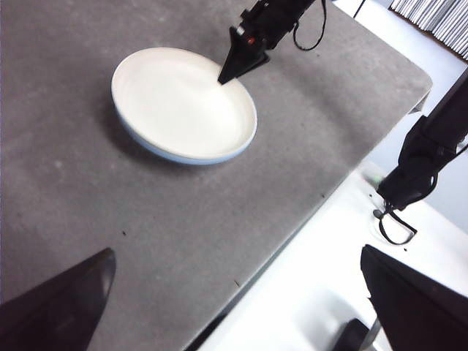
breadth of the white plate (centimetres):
22.9
